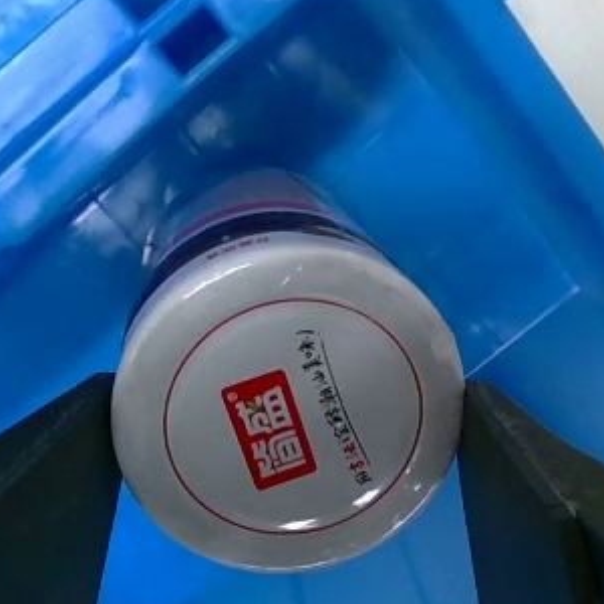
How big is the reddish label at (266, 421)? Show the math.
True size ~ 1.9 cm
Opposite edges: (252, 380), (287, 480)
Size in the image = sqrt((287 - 252)**2 + (480 - 380)**2) = 106 px
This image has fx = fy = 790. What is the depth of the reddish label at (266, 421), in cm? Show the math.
Depth = focal length * true size / size in the image = 790 * 1.9 / 106 = 14.2 cm
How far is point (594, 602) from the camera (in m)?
0.072
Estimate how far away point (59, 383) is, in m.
0.255
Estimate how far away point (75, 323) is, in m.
0.250
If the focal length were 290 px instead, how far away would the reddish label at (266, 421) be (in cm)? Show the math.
Depth = focal length * true size / size in the image = 290 * 1.9 / 106 = 5.2 cm
